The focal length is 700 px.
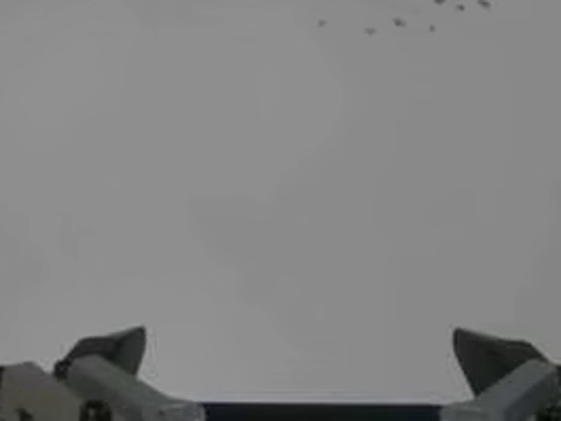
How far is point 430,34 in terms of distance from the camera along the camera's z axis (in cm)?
42.3

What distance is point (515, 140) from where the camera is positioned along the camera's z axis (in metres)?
0.358

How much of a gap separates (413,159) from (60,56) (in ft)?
0.710

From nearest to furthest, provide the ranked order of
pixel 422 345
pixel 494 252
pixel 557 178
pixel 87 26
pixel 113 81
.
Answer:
pixel 422 345, pixel 494 252, pixel 557 178, pixel 113 81, pixel 87 26

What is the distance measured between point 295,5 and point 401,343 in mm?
253

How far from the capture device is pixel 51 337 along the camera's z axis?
0.276 metres

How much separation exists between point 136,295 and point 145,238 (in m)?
0.031

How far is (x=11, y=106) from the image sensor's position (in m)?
0.372

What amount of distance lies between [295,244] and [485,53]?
7.34 inches

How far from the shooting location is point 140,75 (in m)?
0.393

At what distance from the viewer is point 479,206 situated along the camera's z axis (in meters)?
0.327

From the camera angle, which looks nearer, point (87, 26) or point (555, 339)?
point (555, 339)

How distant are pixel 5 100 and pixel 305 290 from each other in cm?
20.6

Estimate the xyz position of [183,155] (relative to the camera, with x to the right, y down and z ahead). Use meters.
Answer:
(-0.049, -0.028, 0.348)

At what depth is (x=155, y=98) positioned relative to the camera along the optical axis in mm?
378

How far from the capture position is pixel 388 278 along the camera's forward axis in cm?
29.8

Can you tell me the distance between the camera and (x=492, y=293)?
29.4 centimetres

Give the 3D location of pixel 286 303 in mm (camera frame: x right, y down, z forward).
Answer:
(2, 38, 289)

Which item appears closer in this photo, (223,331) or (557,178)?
(223,331)

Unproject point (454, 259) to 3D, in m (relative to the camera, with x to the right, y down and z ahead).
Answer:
(0.076, 0.021, 0.306)

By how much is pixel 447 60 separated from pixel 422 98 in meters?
0.042

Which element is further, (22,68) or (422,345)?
(22,68)

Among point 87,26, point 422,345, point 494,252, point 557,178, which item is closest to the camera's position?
point 422,345
